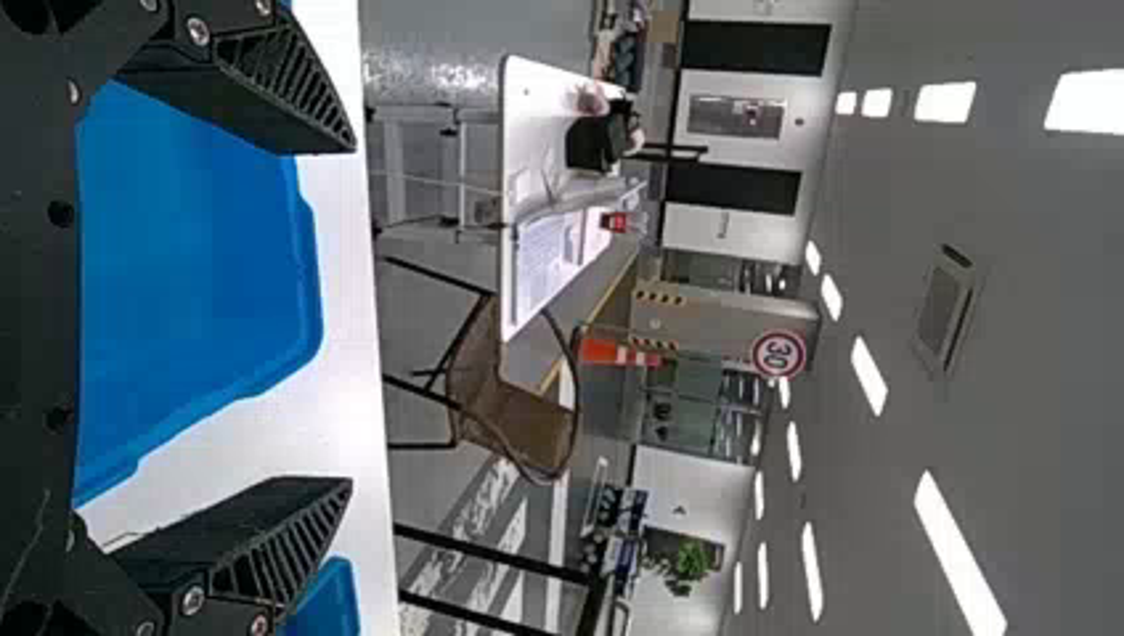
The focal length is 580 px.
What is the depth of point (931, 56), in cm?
497.3
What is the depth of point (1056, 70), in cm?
307.2
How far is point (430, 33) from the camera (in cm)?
215.3
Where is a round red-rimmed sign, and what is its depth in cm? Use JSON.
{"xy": [778, 353], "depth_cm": 488.1}
